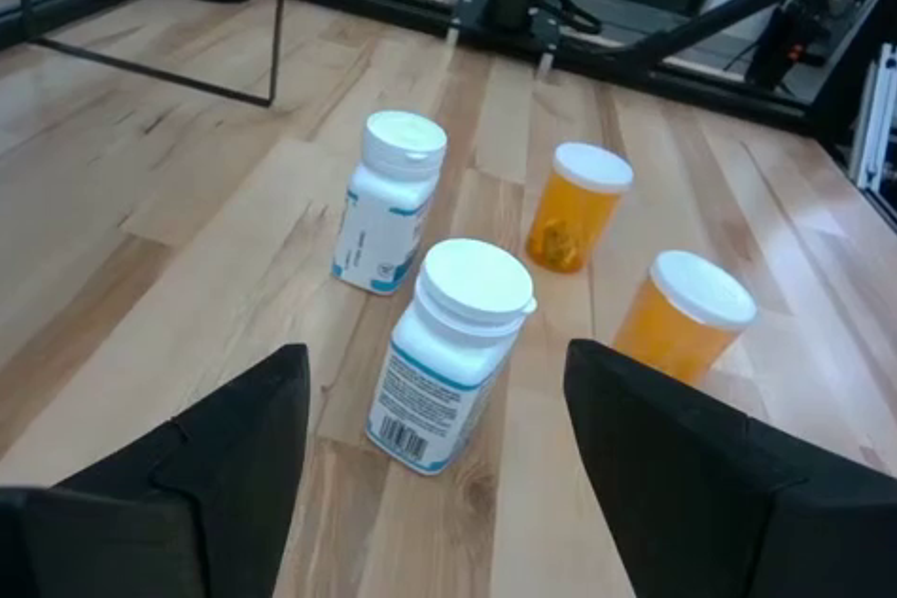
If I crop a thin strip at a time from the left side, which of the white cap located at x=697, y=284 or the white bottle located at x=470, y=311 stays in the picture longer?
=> The white cap
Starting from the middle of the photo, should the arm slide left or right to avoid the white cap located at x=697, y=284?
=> Left
